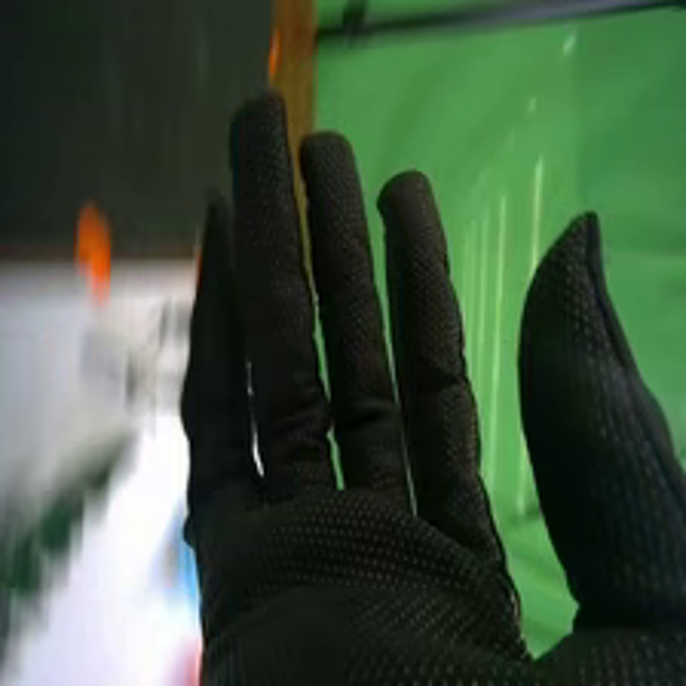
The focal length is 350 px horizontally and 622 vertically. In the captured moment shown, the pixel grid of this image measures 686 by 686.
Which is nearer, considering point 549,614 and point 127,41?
point 127,41

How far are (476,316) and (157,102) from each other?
1.183m

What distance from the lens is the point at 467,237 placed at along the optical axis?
3.906ft

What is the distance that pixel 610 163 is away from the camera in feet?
3.578

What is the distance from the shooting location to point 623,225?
1.134 metres

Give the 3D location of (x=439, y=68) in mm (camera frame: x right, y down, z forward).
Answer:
(268, -441, 993)

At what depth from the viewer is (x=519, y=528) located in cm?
129.6

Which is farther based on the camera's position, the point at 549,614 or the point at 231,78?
the point at 549,614

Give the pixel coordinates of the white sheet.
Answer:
(139, 598)

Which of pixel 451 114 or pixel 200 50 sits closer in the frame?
pixel 200 50

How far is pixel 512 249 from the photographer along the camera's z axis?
118.2cm

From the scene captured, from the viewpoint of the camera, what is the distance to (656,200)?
1105 millimetres

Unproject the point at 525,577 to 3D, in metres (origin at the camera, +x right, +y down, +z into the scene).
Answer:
(0.676, 0.504, 1.300)

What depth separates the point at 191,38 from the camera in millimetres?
247

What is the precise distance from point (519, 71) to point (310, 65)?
2.655ft

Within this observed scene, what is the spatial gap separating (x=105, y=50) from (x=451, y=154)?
1.041 meters

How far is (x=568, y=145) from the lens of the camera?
1074 millimetres

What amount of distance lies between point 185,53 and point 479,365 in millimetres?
1201
